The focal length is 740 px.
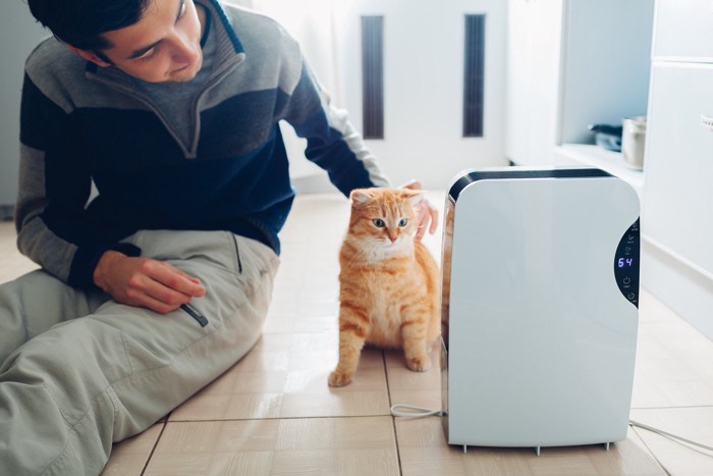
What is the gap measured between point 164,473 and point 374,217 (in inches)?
19.9

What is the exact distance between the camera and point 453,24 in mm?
2641

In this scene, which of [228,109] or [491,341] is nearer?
[491,341]

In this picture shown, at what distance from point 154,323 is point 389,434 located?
0.41 m

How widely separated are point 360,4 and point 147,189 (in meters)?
1.56

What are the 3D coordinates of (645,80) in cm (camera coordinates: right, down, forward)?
(83, -45, 211)

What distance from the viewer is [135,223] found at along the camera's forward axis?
1.36 meters

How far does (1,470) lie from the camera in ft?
2.86

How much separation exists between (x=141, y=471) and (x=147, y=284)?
298 mm

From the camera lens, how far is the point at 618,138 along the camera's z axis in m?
2.02

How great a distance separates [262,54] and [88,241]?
1.47ft

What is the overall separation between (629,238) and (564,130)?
4.11 ft

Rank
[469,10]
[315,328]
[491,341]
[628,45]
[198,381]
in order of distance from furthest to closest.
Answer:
[469,10] > [628,45] > [315,328] > [198,381] > [491,341]

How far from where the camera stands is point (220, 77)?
1.24 m

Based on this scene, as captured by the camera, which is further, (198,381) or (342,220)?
(342,220)

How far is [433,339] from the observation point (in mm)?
1424

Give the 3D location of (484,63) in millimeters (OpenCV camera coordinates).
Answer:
(467, -636, 2699)

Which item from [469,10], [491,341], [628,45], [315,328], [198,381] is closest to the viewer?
[491,341]

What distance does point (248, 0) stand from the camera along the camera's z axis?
2.35m

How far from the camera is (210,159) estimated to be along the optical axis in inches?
51.3

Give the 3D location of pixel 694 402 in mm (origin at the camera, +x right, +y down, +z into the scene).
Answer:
(551, 267, 1206)

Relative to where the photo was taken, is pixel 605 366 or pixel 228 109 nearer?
pixel 605 366

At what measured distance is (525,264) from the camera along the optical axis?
99 cm
